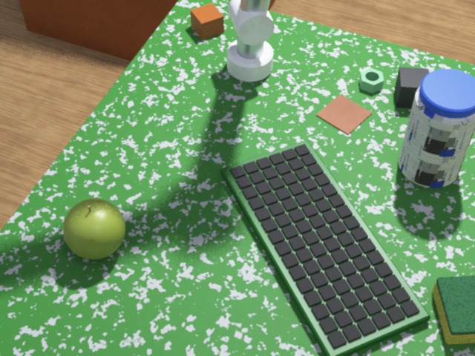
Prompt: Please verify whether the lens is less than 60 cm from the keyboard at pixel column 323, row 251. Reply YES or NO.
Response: NO

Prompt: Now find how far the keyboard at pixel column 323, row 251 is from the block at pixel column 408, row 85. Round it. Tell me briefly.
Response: They're about 30 cm apart.

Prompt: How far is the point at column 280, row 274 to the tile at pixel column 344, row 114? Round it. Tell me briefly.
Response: Just about 29 cm.

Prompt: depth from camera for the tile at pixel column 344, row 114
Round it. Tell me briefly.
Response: I'd estimate 106 cm.

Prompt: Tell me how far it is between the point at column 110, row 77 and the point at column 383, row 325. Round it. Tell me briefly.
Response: Straight line: 150 cm.

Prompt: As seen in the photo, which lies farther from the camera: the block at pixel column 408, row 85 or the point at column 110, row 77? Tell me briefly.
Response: The point at column 110, row 77.

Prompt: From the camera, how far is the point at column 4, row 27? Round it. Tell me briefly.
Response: Close to 230 cm.

